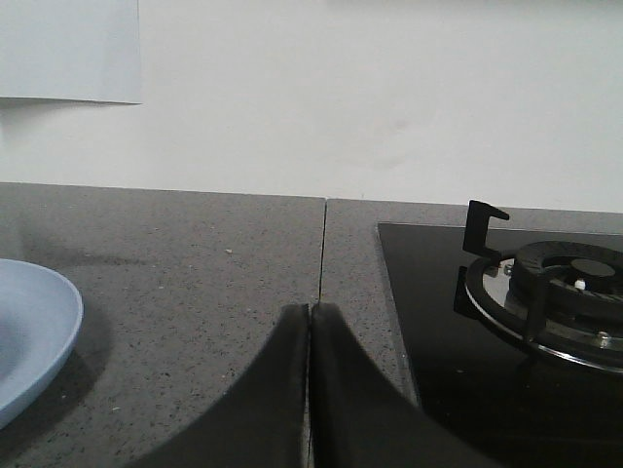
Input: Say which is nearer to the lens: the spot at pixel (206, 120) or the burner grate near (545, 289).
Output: The burner grate near (545, 289).
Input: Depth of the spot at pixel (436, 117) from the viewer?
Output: 59 centimeters.
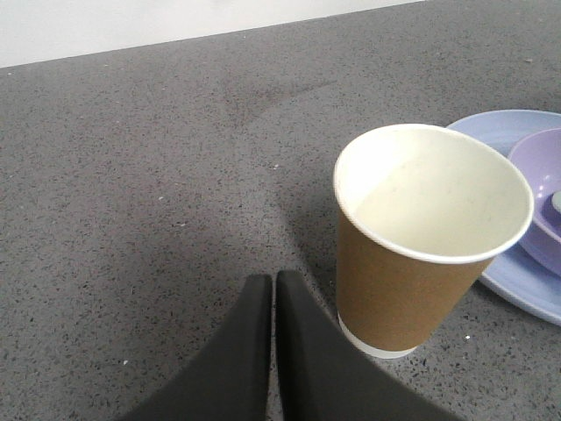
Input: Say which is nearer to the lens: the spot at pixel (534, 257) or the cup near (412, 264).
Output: The cup near (412, 264).
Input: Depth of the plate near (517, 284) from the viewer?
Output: 30 centimeters.
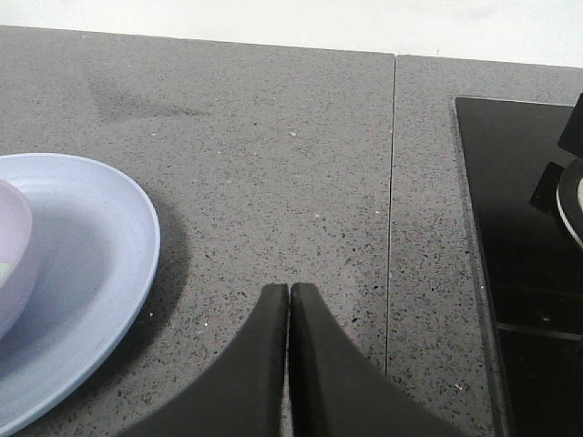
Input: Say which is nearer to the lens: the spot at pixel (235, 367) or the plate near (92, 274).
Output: The spot at pixel (235, 367).
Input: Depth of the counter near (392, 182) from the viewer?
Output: 35 centimeters.
